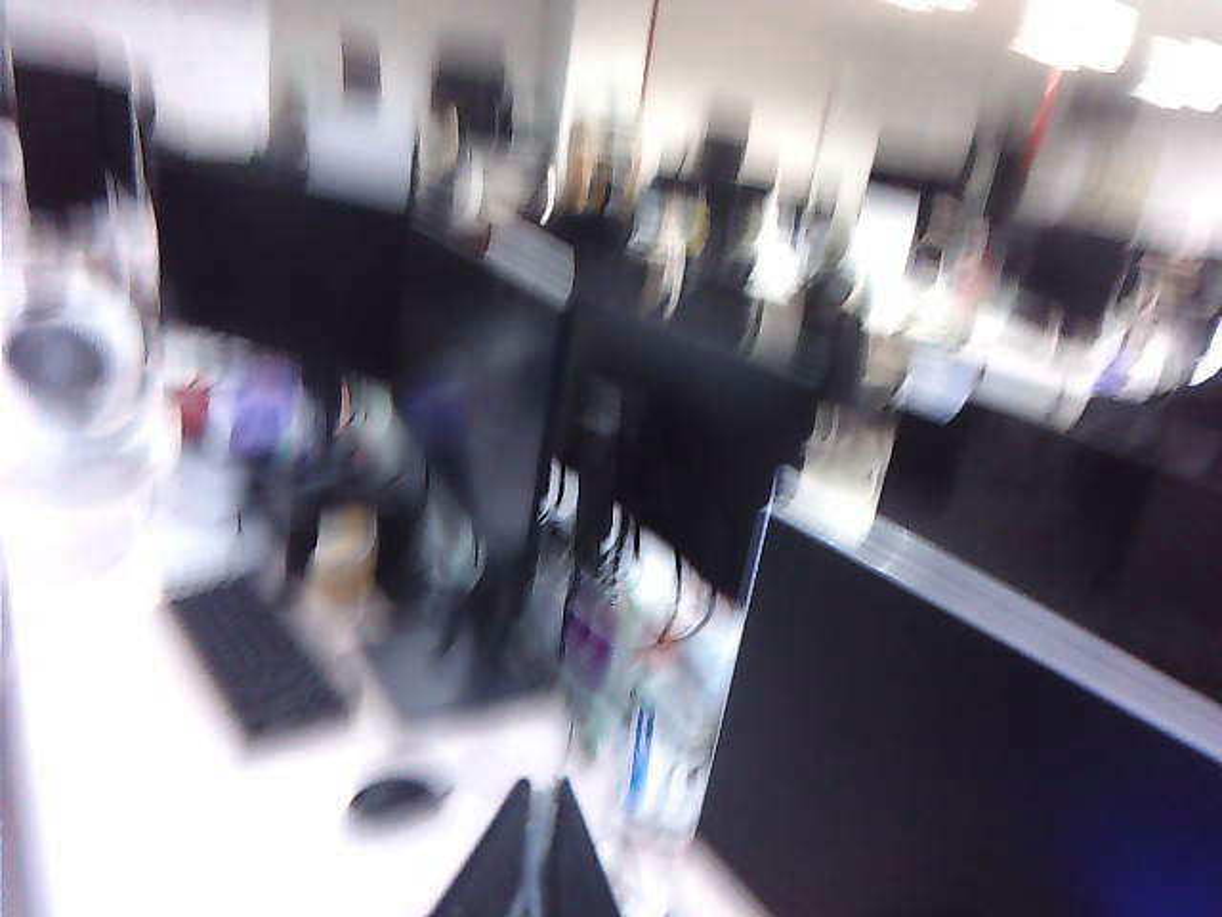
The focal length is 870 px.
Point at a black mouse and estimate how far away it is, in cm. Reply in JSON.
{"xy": [392, 797], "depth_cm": 97.4}
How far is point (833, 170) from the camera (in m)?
3.304
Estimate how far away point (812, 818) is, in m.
0.610
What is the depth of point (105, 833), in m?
0.875
